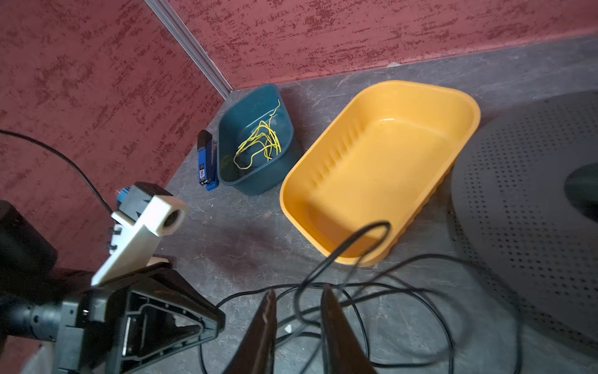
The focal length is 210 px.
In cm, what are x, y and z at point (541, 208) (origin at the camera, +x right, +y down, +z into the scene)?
(19.5, 2.0, 16.6)

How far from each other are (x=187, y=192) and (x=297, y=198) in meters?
0.346

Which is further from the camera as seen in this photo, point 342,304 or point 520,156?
point 342,304

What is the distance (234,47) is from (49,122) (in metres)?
0.458

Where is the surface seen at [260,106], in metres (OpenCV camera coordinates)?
(-0.087, -0.175, 0.523)

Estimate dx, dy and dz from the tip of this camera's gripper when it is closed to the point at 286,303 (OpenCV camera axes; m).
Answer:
(-0.011, 0.104, 0.191)

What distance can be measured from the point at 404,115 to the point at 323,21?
0.877 feet

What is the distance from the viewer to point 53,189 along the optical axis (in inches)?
18.65

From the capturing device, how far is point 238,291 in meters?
0.328

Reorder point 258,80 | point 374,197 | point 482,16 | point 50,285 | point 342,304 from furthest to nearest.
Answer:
point 258,80 → point 482,16 → point 374,197 → point 342,304 → point 50,285

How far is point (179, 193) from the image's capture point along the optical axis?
1.813 ft

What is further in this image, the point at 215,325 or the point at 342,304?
the point at 342,304

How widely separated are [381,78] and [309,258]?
0.356 m

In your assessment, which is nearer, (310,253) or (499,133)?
(499,133)

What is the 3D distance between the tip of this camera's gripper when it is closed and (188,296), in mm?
152

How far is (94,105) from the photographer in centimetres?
50.9

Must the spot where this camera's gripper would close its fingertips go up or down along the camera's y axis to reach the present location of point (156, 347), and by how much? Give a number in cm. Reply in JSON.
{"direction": "down", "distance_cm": 8.1}

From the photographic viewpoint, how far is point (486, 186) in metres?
0.190

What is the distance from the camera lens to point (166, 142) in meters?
0.648

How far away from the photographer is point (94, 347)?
0.534ft

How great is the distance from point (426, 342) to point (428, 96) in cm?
27.1

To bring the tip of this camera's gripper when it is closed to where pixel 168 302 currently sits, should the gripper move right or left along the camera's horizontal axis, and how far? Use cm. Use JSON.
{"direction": "left", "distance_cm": 10.6}

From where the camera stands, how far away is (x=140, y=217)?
18.5cm

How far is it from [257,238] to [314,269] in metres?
0.118

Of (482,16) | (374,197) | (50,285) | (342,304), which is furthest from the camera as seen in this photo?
(482,16)

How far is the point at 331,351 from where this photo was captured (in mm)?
62

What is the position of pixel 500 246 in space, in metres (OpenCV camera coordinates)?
(0.164, 0.048, 0.167)
